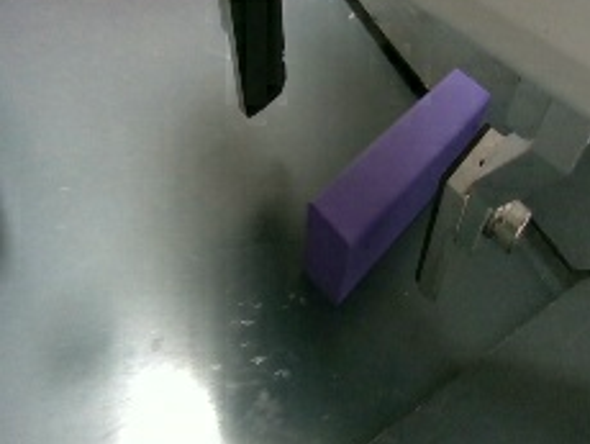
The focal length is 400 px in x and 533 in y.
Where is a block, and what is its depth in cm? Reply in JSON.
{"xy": [370, 204], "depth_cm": 14.5}
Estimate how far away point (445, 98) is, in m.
0.179
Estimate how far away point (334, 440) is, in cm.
13.8
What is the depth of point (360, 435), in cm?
14.0
